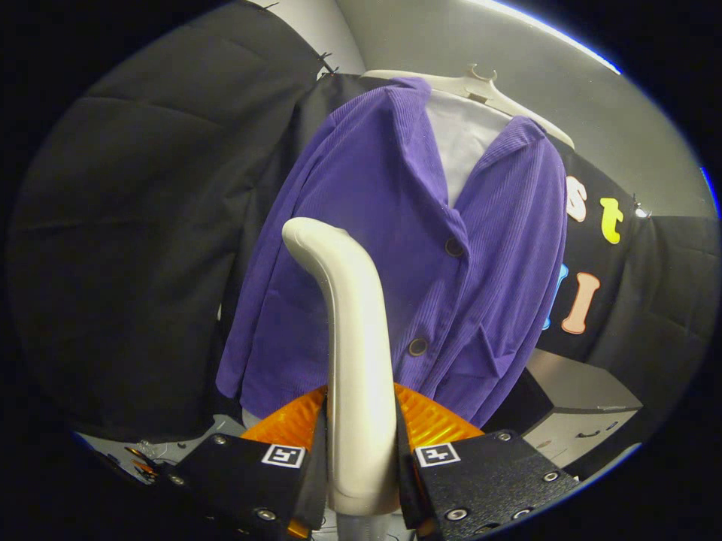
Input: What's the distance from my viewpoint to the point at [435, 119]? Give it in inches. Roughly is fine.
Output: The point at [435, 119] sits about 10 in away.
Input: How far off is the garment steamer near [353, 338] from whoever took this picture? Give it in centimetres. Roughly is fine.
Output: Estimated at 11 cm.
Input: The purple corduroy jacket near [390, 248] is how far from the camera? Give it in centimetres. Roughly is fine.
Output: It's about 24 cm away.
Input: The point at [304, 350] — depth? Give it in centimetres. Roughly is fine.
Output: Roughly 25 cm.
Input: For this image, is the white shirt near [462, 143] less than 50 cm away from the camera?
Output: Yes
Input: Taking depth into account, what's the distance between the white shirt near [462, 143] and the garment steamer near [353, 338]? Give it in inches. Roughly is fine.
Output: My estimate is 11 in.
